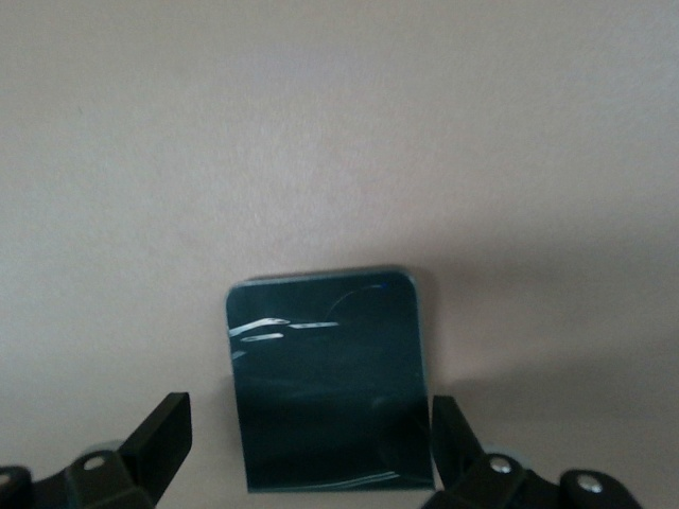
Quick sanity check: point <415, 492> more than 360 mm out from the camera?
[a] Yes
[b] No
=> [b] No
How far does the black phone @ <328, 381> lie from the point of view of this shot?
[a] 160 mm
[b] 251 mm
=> [a] 160 mm
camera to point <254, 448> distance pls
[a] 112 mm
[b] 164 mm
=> [b] 164 mm
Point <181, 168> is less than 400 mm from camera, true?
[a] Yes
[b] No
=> [a] Yes
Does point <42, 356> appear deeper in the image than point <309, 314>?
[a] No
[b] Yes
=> [b] Yes
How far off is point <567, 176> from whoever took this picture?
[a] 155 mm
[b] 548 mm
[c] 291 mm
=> [a] 155 mm
